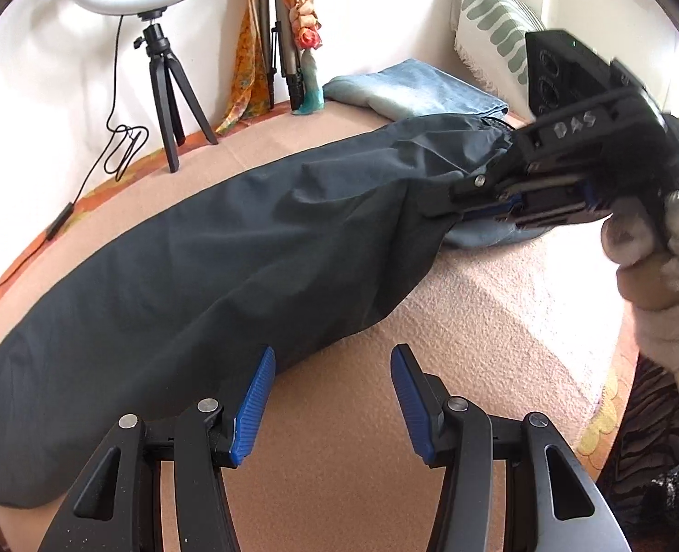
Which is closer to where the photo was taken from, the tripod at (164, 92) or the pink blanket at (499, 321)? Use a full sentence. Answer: From the camera's viewpoint, the closer of the tripod at (164, 92) and the pink blanket at (499, 321) is the pink blanket.
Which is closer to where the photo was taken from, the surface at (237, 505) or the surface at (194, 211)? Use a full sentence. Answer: From the camera's viewpoint, the closer of the surface at (237, 505) and the surface at (194, 211) is the surface at (237, 505).
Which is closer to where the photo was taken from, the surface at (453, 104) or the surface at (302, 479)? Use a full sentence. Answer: From the camera's viewpoint, the closer of the surface at (453, 104) and the surface at (302, 479) is the surface at (302, 479).
